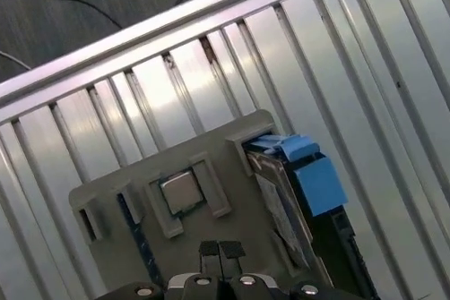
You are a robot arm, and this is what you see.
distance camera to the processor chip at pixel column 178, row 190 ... 32.4 centimetres
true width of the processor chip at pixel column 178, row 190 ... 3.2 centimetres
